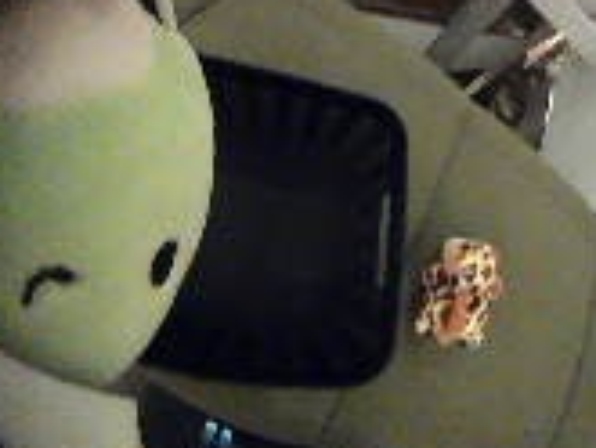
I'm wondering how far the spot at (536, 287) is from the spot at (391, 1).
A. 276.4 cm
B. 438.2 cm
B
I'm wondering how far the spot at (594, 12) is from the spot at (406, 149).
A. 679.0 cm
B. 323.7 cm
A
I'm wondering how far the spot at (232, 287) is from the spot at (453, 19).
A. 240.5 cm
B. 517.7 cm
B
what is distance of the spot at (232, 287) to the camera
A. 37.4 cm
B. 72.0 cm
A
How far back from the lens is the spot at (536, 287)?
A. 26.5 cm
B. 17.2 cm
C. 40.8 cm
C
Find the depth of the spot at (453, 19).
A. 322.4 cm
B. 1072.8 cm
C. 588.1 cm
A
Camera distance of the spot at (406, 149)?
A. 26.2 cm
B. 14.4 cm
A
